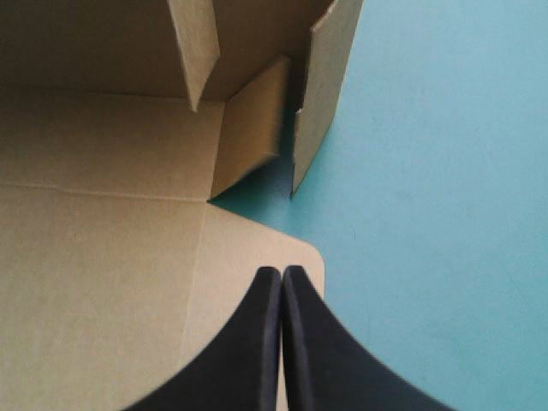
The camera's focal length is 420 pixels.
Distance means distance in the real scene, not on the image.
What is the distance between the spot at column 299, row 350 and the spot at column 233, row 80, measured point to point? about 29.2 cm
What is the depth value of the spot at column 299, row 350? about 7.8 cm
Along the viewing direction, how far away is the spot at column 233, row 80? about 34.4 cm
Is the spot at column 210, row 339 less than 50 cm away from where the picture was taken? yes
